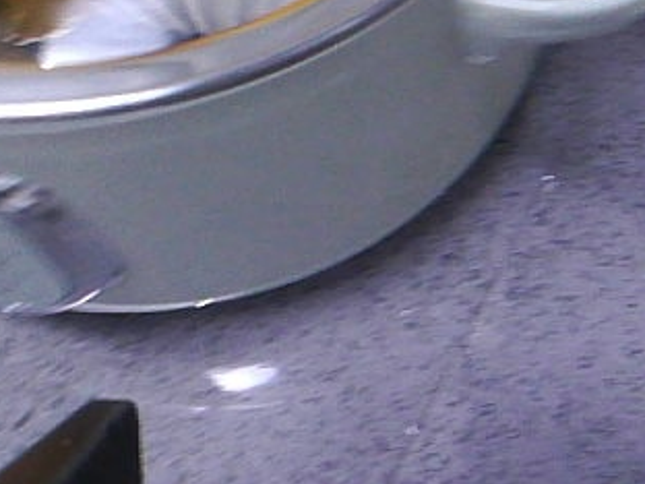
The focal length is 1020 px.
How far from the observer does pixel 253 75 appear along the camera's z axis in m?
0.198

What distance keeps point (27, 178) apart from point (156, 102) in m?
0.035

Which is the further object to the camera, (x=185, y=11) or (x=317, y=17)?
(x=185, y=11)

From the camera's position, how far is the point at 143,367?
31.8 centimetres

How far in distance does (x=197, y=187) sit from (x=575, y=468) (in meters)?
0.147

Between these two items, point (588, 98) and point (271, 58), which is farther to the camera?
point (588, 98)

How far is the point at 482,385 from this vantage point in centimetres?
30.8

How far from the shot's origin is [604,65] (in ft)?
1.131

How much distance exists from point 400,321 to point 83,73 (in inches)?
5.82

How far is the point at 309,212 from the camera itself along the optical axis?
252 millimetres

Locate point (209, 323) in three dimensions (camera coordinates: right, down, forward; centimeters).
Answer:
(-3.4, 2.5, 32.1)

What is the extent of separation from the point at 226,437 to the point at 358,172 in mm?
103

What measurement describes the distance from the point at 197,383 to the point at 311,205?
0.296ft

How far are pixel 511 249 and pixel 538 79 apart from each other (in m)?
0.063

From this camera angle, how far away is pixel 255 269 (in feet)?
0.882

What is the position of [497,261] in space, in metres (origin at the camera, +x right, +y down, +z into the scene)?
(0.056, 0.006, 0.322)

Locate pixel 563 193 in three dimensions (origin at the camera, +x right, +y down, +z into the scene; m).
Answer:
(0.079, -0.016, 0.329)

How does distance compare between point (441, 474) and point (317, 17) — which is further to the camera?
point (441, 474)

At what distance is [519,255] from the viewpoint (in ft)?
1.058

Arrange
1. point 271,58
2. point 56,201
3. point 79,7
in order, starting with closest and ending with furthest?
point 271,58
point 56,201
point 79,7

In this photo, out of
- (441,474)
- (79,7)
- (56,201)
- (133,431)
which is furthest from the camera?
(79,7)

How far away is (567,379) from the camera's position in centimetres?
30.7

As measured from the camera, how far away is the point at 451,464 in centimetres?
30.1
